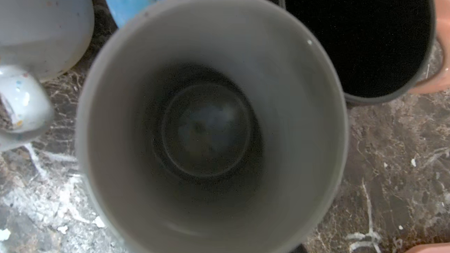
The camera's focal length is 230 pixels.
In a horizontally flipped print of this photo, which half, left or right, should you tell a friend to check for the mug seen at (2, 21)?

Right

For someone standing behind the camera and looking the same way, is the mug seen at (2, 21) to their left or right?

Left

